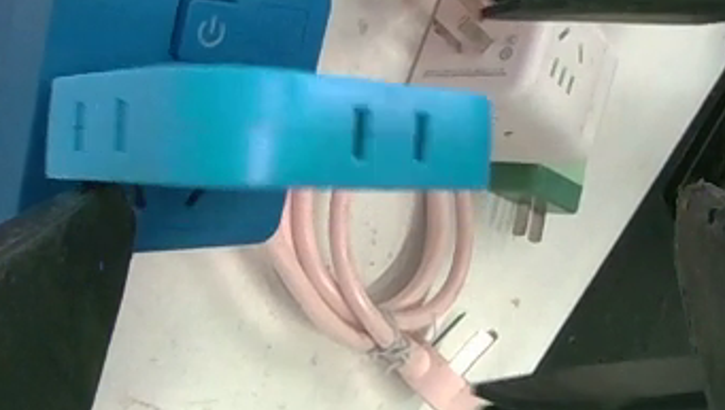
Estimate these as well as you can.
Quick one: how much further out is the spot at pixel (706, 58) than the spot at pixel (492, 81)? No need to be exact. Say it as you would aloud.
Answer: twenty-three centimetres
The spot at pixel (1, 194) to the spot at pixel (175, 143), how far? No need to be exact. Say it as you would aloud.
Answer: five centimetres
What depth would a depth sensor at the camera report for the spot at pixel (47, 15)? No need to be exact. Say it as you would aloud.
Answer: fifteen centimetres
farther from camera: the spot at pixel (213, 162) or the spot at pixel (326, 351)?
Answer: the spot at pixel (326, 351)
camera to the spot at pixel (1, 194) distance pls
No need to be exact. Say it as you would aloud.
Answer: sixteen centimetres
From the camera, how far is the spot at pixel (175, 143)? No need to be exact. Say it as you would aloud.
Answer: thirteen centimetres
